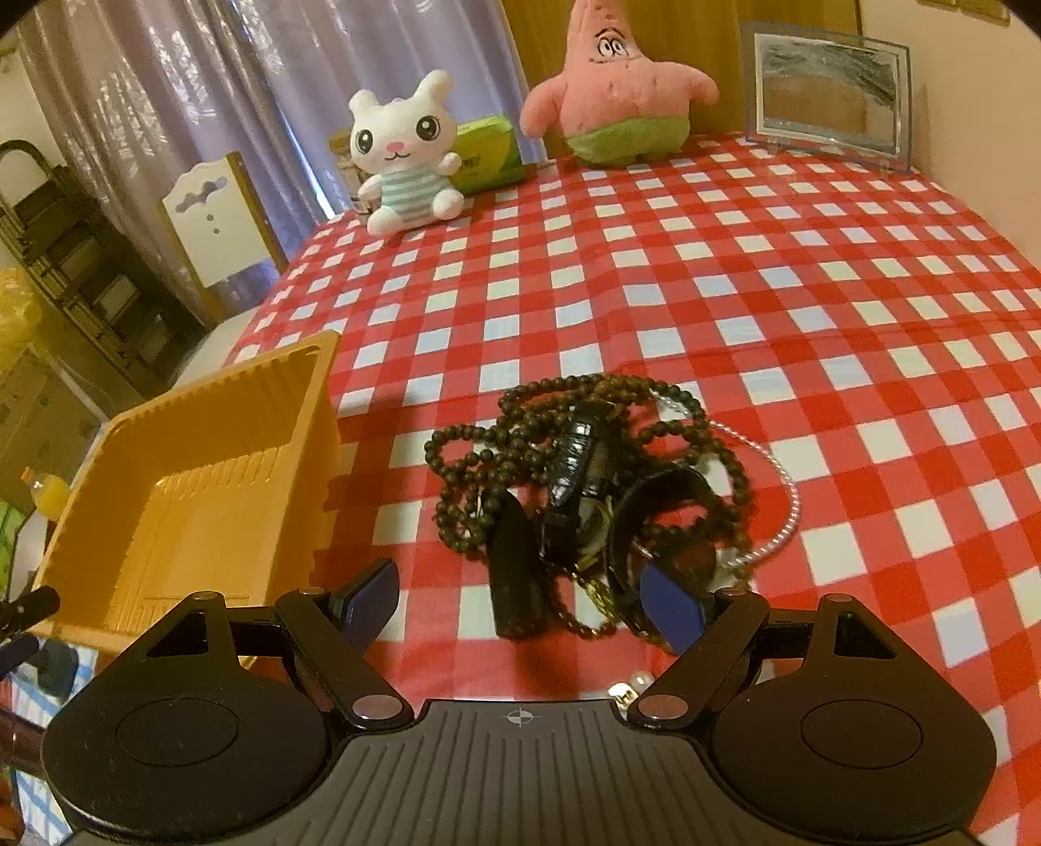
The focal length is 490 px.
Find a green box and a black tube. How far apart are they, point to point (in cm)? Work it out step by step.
Green box: at (488, 153), depth ≈ 51.3 cm
Black tube: at (518, 580), depth ≈ 21.2 cm
Gap across the image ≈ 41.8 cm
Depth gap = 51.3 - 21.2 = 30.1 cm
Total distance = √(gap across the image² + depth gap²) = √(41.8² + 30.1²) = 51.5 cm
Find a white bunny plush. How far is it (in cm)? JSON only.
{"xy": [407, 150], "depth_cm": 44.5}
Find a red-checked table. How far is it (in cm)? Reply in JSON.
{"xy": [716, 274], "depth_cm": 33.5}
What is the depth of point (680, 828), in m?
0.04
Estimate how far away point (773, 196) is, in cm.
39.6
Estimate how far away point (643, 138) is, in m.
0.46
